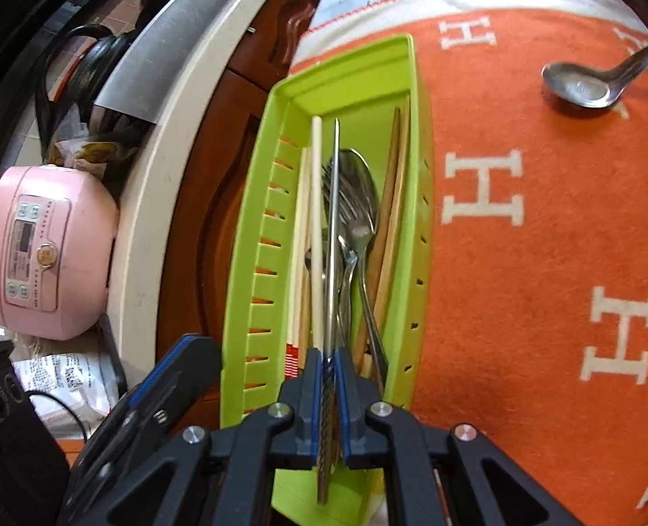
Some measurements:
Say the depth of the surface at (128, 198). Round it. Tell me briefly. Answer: 27 cm, roughly.
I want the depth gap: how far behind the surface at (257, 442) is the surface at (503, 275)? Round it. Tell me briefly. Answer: Around 5 cm deeper.
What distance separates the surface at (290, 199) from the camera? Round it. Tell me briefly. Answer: About 20 cm from the camera.
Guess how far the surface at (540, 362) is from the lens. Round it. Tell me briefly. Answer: Maybe 9 cm.
